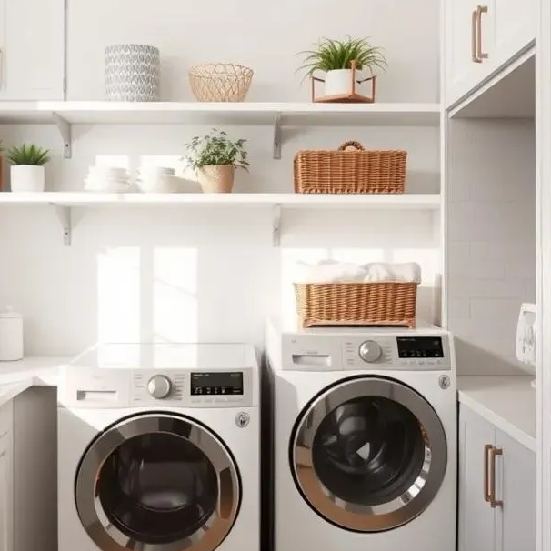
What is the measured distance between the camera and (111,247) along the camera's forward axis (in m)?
3.32

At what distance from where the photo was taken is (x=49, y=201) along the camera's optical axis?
3.01 meters

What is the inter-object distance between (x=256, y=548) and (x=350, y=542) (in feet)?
1.15

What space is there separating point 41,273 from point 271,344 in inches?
41.0

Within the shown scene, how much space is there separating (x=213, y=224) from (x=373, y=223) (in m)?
0.66

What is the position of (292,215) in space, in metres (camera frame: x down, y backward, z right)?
(-0.25, -3.35, 0.07)

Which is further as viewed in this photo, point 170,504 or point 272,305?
point 272,305

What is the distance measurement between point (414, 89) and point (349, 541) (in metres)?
1.79

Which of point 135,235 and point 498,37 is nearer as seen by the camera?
point 498,37

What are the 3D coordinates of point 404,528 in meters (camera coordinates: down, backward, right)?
(0.87, -2.78, 0.44)

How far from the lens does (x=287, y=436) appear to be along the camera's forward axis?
9.06ft

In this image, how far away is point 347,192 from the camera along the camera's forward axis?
3076mm

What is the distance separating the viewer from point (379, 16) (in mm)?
3338

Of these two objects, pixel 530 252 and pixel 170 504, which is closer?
pixel 170 504

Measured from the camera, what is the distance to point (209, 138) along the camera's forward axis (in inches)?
125

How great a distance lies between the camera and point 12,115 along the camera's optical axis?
312cm

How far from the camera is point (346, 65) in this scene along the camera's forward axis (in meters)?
3.11

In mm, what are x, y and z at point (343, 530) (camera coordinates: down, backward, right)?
(874, -2776, 231)

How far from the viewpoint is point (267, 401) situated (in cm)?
319

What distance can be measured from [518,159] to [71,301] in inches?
72.9

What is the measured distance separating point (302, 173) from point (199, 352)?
30.7 inches
